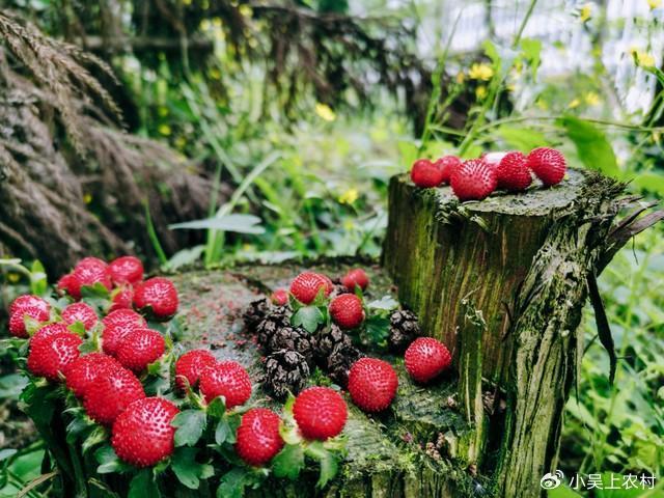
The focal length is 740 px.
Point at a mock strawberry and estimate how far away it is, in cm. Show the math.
Location: (145, 432)
Endpoints: (126, 461), (166, 399)
Size in the image = sqrt((166 - 126)**2 + (461 - 399)**2) = 74 px
Actual size ~ 1.8 cm
Distance = focal length * actual size / size in the image = 740 * 1.8 / 74 = 18.0 cm
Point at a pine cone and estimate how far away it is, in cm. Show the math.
Location: (285, 374)
Endpoints: (273, 396), (297, 352)
Size in the image = sqrt((297 - 273)**2 + (396 - 352)**2) = 50 px
Actual size ~ 1.5 cm
Distance = focal length * actual size / size in the image = 740 * 1.5 / 50 = 22.2 cm
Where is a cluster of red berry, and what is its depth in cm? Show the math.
Location: (490, 172)
Endpoints: (411, 178), (564, 166)
Size in the image = sqrt((564 - 411)**2 + (178 - 166)**2) = 153 px
Actual size ~ 4.6 cm
Distance = focal length * actual size / size in the image = 740 * 4.6 / 153 = 22.2 cm
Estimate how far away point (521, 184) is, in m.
0.219
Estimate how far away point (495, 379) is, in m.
0.216
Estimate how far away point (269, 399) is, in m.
0.211
